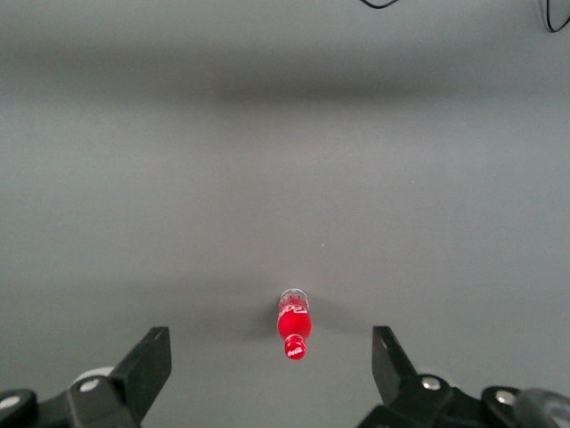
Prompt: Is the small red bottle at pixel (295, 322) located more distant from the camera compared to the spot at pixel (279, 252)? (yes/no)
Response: No.

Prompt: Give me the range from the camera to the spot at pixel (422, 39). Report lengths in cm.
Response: 59.6 centimeters.

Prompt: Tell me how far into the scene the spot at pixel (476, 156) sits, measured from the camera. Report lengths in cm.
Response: 61.4 centimeters.

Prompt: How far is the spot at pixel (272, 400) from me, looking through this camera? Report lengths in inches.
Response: 26.4 inches.

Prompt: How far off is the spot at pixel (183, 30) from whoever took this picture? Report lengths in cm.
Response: 59.3 centimeters.

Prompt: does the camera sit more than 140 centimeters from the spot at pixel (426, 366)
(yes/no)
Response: No.

